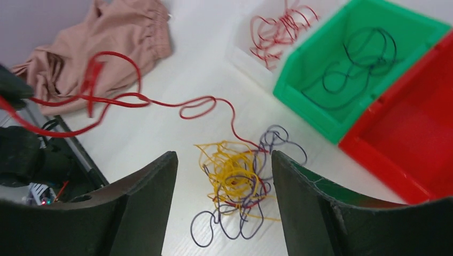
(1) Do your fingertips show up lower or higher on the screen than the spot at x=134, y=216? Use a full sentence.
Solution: The fingertips are higher in the photo.
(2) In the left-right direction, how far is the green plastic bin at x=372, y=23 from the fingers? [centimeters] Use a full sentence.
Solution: The off-center distance of the green plastic bin at x=372, y=23 from the gripper centerline is 21.1 centimeters to the right.
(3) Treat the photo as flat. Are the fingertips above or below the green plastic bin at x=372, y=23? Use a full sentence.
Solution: In the photo, the fingertips are below the green plastic bin at x=372, y=23.
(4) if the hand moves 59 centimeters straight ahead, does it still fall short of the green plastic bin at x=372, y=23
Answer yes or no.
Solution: no
